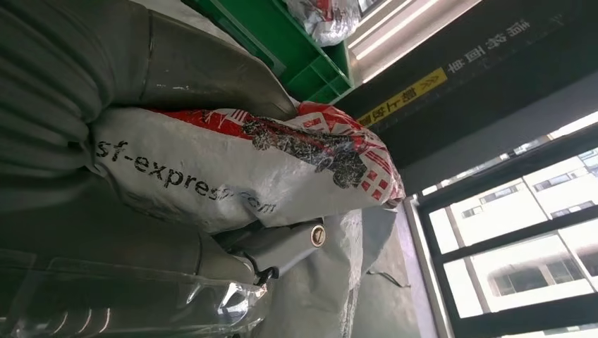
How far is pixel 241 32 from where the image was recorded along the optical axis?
17.71 inches
